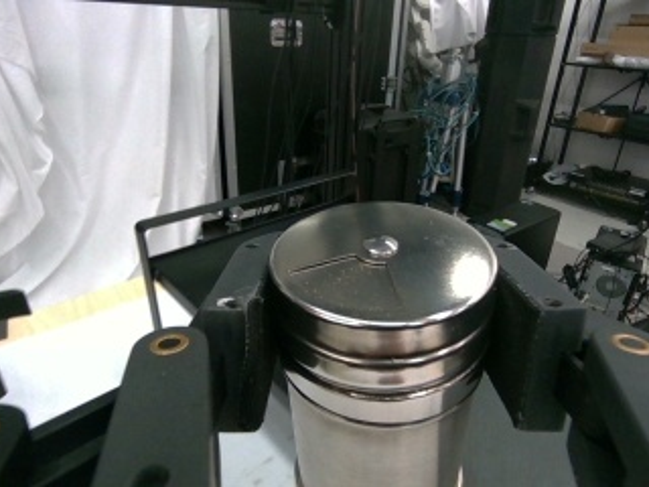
Find the depth of the spot at (372,455). I need it in feet.
Its depth is about 0.3 ft.
Depth-wise, the spot at (392,425) or the spot at (384,39): which comes first?
the spot at (392,425)
Let me check the distance from the spot at (408,169) to the spot at (31,43). I need it in feet.
Around 5.1 ft.
Depth of the spot at (31,43) from the viewer, in feet?
Its depth is about 4.5 ft.
Between the spot at (392,425) and the spot at (246,51), what's the distance, in feet?
Around 6.5 ft.
How far into the scene is the spot at (246,51), counting from the camera, in feet?
6.0 ft, roughly.
Which is closest to the camera between the spot at (408,169) and the spot at (471,317)?
The spot at (471,317) is the nearer one.
Kindly provide the distance between the spot at (372,455) and the spot at (471,317). I need it in feet.
That's roughly 0.1 ft.
